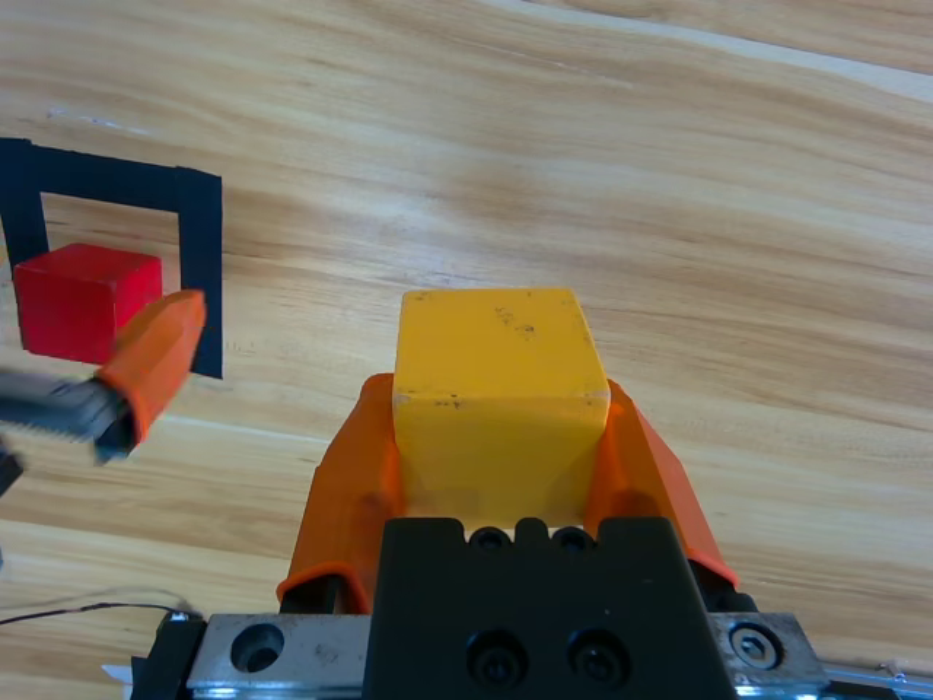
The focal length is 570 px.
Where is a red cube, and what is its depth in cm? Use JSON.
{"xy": [80, 299], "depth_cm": 23.6}
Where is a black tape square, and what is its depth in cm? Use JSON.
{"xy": [201, 248], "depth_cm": 26.6}
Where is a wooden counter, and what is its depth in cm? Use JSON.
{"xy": [656, 175], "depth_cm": 24.8}
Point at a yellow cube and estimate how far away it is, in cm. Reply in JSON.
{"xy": [499, 382], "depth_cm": 12.1}
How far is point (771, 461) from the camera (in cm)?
31.1
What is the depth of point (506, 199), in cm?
25.4
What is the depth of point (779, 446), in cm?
30.7
